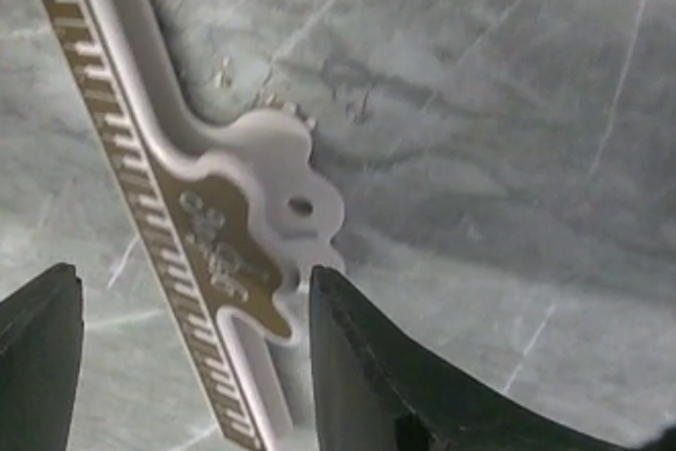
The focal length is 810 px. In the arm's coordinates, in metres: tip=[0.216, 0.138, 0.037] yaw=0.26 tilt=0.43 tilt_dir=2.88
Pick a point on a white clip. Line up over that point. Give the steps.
White clip: pixel (166, 187)
Spot straight below the gripper: (215, 244)
Error right in the image: about -0.012 m
Error up in the image: about 0.008 m
Image right, in the arm's axes = (cos(yaw), sin(yaw)) = (cos(0.26), sin(0.26)) = (0.966, 0.257)
Image up, in the arm's axes = (-sin(yaw), cos(yaw)) = (-0.257, 0.966)
Move = error right * image right + error up * image up = -0.012 * (0.966, 0.257) + 0.008 * (-0.257, 0.966) = (-0.014, 0.005) m
New position = tip + move = (0.216, 0.138) + (-0.014, 0.005) = (0.202, 0.143) m
Length of the move = sqrt((-0.014)^2 + 0.005^2) = 0.015 m
Lined up before moving (within 0.02 m)? 0.015 < 0.02, so yes
